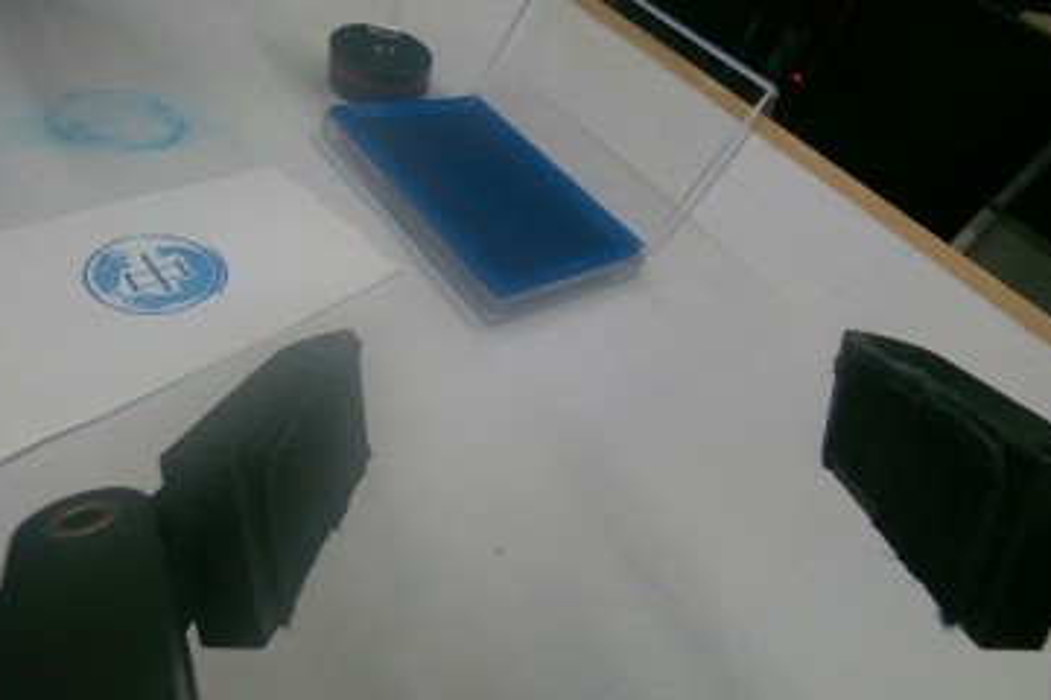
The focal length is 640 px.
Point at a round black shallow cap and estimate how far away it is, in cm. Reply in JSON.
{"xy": [380, 56], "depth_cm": 31.8}
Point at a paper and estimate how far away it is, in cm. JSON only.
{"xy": [89, 304], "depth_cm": 19.4}
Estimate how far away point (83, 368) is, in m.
0.179
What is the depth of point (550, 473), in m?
0.201
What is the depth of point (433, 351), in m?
0.223
